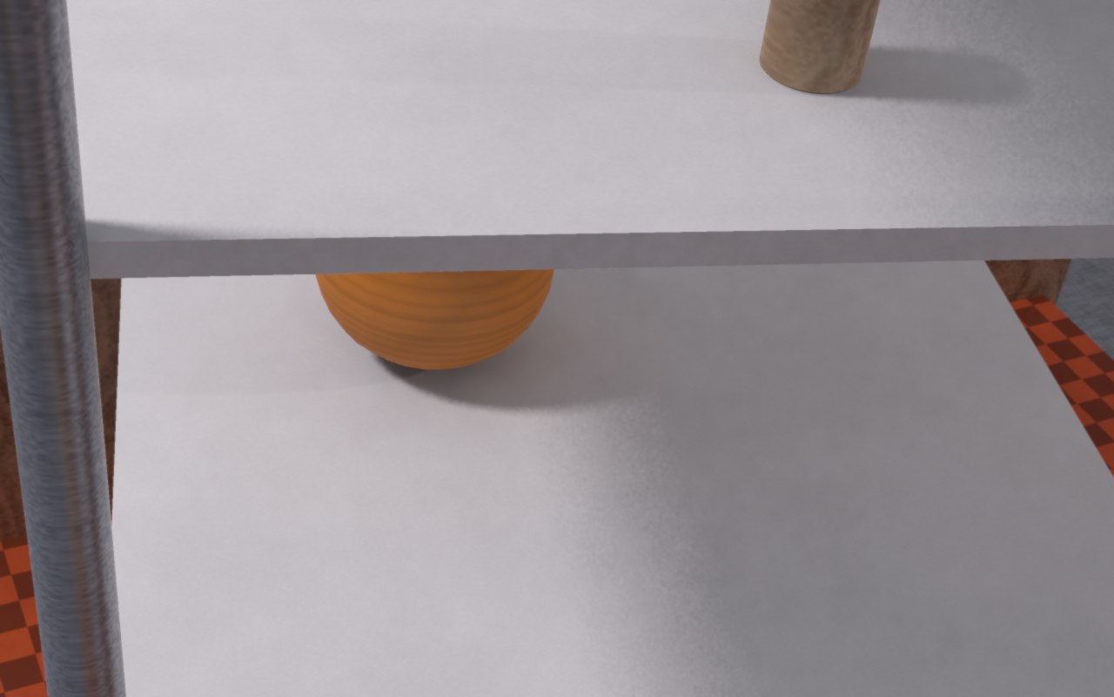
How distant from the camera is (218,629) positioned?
369 mm

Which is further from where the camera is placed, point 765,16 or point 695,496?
point 695,496

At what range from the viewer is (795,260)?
272 mm

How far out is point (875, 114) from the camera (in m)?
0.298

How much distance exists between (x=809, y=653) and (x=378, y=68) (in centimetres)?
16.7

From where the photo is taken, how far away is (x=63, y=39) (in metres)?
0.224

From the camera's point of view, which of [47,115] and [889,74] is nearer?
[47,115]

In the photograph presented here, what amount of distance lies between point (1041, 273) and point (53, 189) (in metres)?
0.804

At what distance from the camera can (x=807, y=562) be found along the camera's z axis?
402 millimetres

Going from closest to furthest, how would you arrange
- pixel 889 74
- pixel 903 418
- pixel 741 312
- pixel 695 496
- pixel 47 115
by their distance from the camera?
pixel 47 115, pixel 889 74, pixel 695 496, pixel 903 418, pixel 741 312

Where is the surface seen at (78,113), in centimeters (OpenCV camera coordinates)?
(-7.5, -3.7, 27.4)

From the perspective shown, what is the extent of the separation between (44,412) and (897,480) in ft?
0.770

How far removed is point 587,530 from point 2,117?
20.7cm

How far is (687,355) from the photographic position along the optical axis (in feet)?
1.503

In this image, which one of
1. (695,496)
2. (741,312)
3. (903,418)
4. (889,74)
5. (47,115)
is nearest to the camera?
(47,115)

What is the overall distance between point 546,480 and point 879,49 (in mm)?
144

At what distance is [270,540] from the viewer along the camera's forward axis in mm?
391

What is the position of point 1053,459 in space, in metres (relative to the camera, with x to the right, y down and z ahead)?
(0.126, 0.028, 0.440)

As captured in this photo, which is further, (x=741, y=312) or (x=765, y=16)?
(x=741, y=312)

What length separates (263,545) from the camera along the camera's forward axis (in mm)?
389

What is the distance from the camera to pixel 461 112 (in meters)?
0.285

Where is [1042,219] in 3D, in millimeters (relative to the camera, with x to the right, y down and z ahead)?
(78, -21, 277)

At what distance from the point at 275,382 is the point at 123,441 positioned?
41mm
